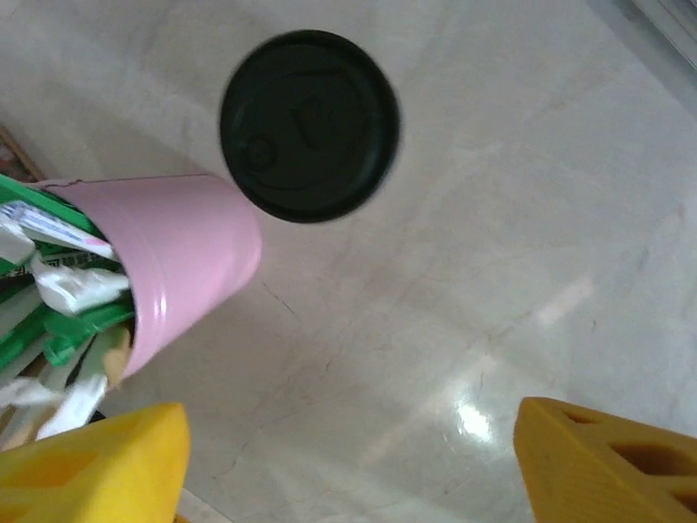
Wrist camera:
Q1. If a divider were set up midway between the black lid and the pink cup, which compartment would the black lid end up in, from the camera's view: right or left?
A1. Right

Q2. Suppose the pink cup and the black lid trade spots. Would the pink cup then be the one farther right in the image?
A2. Yes

